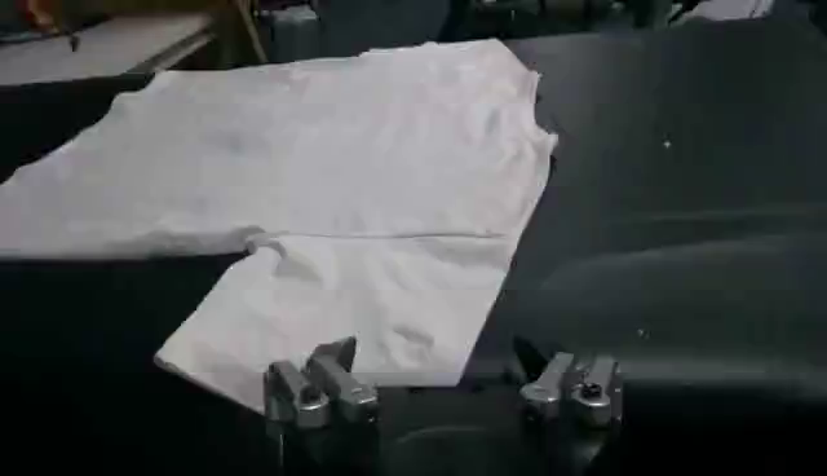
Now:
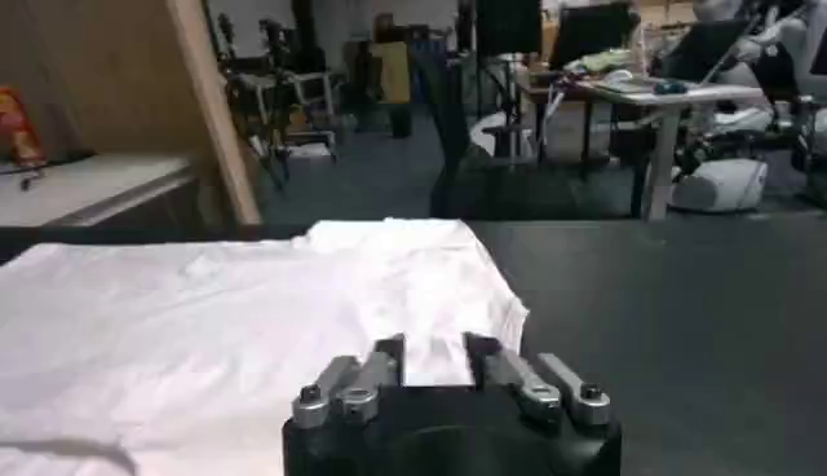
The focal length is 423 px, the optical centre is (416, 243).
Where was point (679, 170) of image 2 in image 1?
[679, 6]
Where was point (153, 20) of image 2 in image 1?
out of view
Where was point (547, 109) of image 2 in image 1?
out of view
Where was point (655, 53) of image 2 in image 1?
out of view
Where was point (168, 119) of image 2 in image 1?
out of view
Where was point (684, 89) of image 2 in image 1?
out of view
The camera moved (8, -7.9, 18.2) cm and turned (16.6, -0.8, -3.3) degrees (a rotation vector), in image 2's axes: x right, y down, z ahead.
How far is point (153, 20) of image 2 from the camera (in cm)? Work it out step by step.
Same point in image 1: out of view, so can't triangulate
Depth ≈ 128.6 cm
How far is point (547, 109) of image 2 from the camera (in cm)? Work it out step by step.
Same point in image 1: out of view, so can't triangulate
Depth ≈ 208.6 cm
